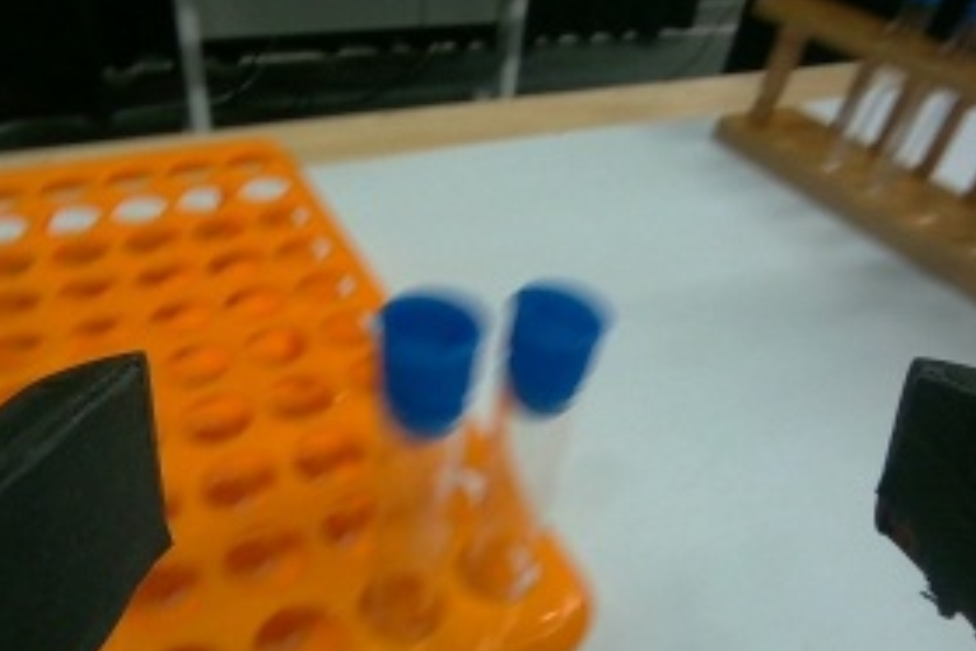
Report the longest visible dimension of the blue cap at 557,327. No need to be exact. 0.02 m
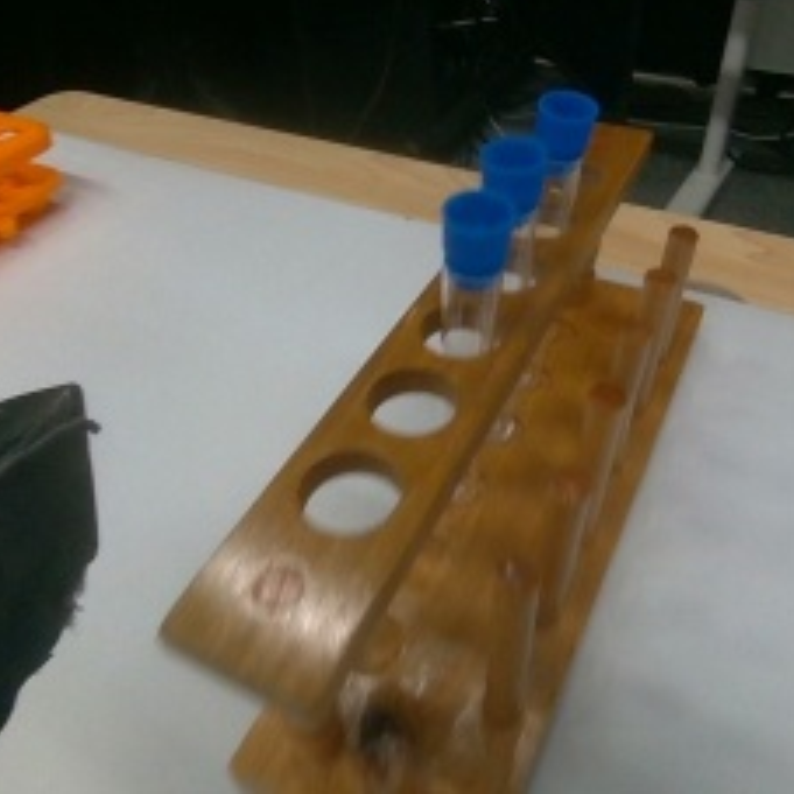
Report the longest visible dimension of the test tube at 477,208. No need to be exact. 0.04 m
